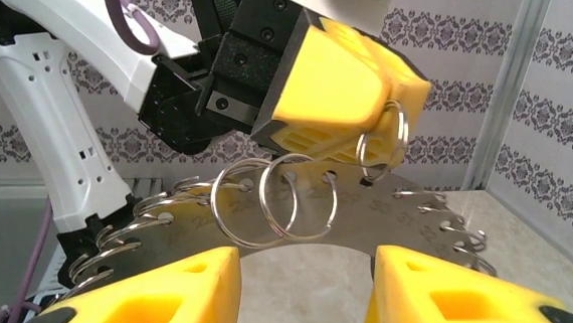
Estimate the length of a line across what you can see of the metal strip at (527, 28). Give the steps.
True size ≈ 5.4 cm
Edges: (514, 24), (539, 33)
Size in the image = sqrt((539 - 514)^2 + (33 - 24)^2) = 27 px
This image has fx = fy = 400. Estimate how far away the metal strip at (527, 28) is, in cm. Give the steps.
Depth = focal length * true size / size in the image = 400 * 5.4 / 27 = 80.0 cm
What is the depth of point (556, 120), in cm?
78.6
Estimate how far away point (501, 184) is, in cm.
90.9
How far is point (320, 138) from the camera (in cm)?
13.4
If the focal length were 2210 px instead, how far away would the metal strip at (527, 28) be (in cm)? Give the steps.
Depth = focal length * true size / size in the image = 2210 * 5.4 / 27 = 442.0 cm
